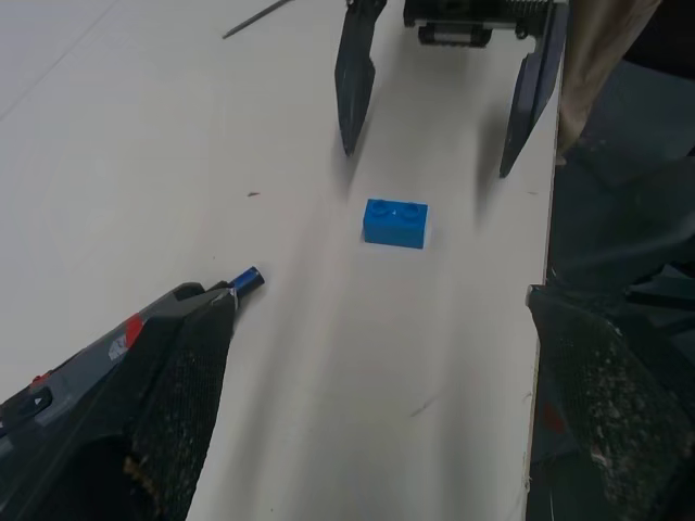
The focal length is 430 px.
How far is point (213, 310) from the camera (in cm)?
8.7
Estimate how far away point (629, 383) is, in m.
0.07
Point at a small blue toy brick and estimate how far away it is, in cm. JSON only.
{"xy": [394, 223], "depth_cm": 22.1}
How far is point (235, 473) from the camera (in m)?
0.18
